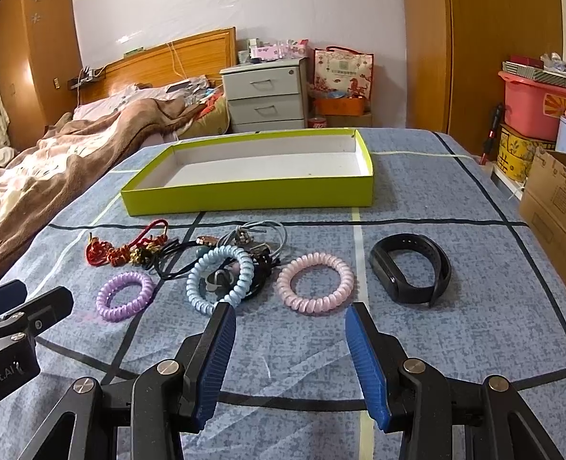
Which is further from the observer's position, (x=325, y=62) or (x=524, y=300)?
(x=325, y=62)

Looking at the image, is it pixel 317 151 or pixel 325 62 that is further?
pixel 325 62

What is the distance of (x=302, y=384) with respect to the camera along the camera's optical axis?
0.141m

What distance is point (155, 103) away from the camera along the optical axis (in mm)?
1172

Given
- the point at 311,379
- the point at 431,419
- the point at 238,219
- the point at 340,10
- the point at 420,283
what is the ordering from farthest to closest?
the point at 340,10 → the point at 238,219 → the point at 420,283 → the point at 311,379 → the point at 431,419

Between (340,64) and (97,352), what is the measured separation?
5.616 ft

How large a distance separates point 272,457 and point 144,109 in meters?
1.128

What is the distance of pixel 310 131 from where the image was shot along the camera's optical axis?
15.12 inches

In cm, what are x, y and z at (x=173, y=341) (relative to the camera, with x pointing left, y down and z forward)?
(7.1, 7.1, 17.1)

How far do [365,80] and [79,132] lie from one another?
1.650 metres

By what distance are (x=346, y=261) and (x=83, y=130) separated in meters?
1.682

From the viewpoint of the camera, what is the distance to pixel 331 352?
0.157 metres

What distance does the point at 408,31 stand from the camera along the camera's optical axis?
4.223 ft

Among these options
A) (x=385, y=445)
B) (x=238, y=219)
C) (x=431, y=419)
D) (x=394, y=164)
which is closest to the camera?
(x=431, y=419)

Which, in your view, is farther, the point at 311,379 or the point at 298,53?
the point at 298,53

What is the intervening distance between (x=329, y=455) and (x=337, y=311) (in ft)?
0.303

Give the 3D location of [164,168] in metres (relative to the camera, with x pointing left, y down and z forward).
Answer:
(0.171, -0.089, 0.395)

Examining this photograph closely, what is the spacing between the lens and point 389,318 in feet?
0.560

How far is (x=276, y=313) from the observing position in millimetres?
186

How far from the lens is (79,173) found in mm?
645

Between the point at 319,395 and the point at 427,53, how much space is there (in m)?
1.386

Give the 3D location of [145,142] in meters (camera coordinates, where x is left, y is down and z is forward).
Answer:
(0.437, -0.282, 0.838)

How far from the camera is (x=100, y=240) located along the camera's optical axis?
0.912ft
